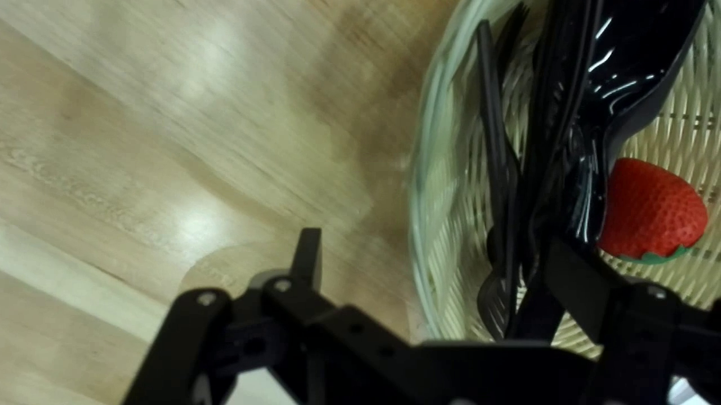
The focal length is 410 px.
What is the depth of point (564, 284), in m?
0.147
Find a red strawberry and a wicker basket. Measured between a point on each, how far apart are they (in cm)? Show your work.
Red strawberry: pixel (653, 208), depth ≈ 17.5 cm
Wicker basket: pixel (419, 225), depth ≈ 16.8 cm
Difference across the image ≈ 10.0 cm
Depth difference = 17.5 − 16.8 = 0.7 cm
Total distance = √(difference across the image² + depth difference²) = √(10.0² + 0.7²) = 10.0 cm
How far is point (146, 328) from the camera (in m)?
0.217
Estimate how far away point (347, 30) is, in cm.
17.2
